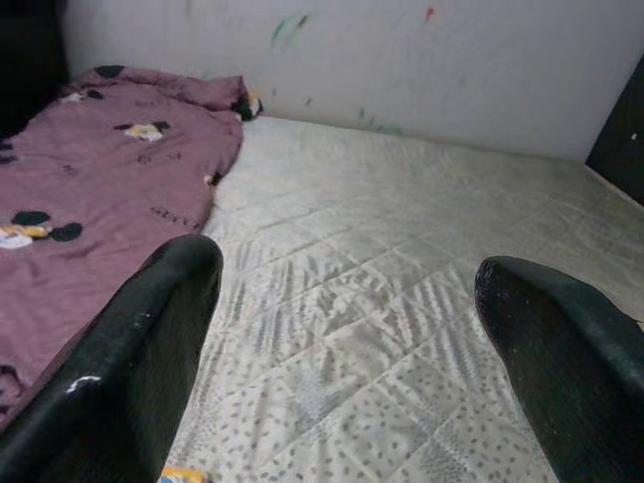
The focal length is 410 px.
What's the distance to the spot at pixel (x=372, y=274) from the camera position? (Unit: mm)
738
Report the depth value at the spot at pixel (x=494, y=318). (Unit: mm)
93
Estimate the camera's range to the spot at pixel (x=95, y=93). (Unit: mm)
1182
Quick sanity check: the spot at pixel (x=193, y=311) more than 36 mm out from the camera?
Yes.
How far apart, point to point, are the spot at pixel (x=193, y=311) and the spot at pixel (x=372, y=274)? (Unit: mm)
666
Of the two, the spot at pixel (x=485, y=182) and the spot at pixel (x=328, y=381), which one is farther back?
spot at pixel (x=485, y=182)
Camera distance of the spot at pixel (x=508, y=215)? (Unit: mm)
1021
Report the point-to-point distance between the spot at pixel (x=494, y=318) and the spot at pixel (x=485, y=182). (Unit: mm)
1187
